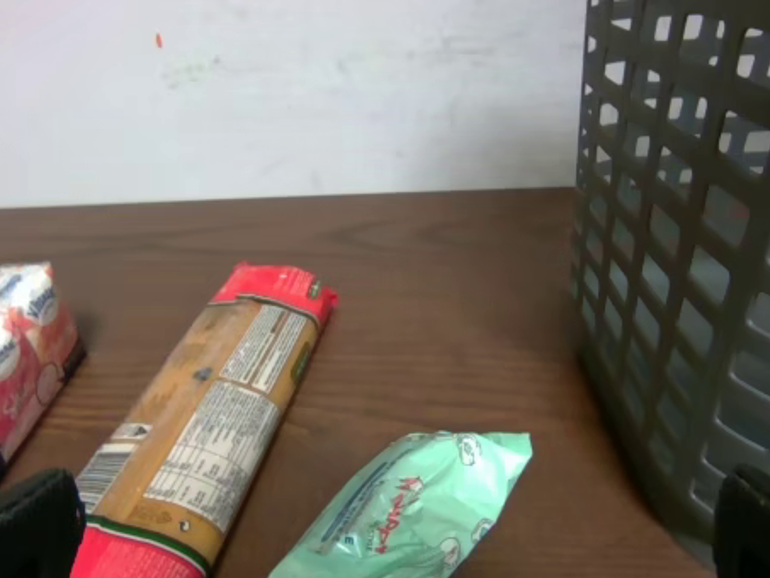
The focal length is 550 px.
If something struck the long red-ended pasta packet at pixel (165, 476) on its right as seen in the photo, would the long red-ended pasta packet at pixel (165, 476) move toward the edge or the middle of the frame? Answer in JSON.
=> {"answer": "the edge"}
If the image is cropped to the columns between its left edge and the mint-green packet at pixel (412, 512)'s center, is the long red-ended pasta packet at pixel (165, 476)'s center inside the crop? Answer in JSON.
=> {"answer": "yes"}
